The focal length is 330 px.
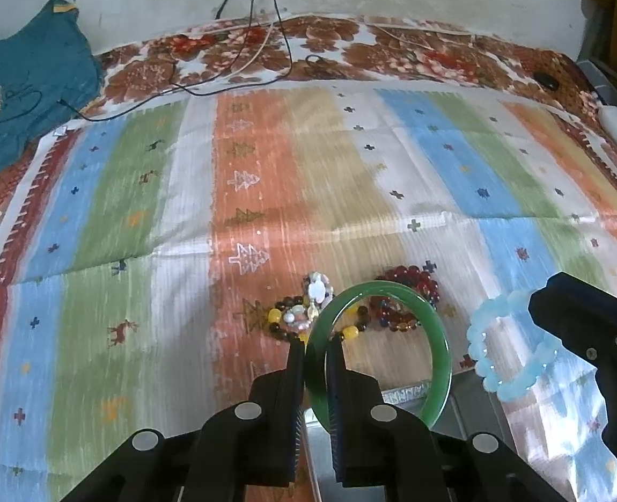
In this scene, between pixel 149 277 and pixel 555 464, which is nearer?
pixel 555 464

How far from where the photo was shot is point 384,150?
1.555 ft

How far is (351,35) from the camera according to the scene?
0.744m

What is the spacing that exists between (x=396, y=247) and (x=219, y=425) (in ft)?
1.030

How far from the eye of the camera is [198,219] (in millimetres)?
377

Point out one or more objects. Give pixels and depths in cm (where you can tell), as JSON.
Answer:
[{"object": "green bangle", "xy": [438, 345]}, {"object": "striped bedspread", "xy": [148, 259], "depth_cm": 32.8}]

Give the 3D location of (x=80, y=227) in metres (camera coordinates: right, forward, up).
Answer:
(-0.307, 0.366, 0.035)

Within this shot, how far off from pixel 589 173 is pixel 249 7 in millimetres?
964

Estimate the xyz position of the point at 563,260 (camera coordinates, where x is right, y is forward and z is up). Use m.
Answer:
(0.352, 0.357, -0.007)

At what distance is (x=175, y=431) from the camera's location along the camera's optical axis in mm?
223

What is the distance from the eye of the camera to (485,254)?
1.153 feet

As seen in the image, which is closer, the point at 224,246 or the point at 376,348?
the point at 376,348

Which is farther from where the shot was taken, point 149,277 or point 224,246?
point 224,246

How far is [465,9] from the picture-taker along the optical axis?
75.9 cm

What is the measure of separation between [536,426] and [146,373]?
1.196 feet

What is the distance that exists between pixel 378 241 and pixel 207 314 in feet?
0.645

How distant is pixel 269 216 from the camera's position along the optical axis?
38.2cm

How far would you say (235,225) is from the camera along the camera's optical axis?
37.1 centimetres
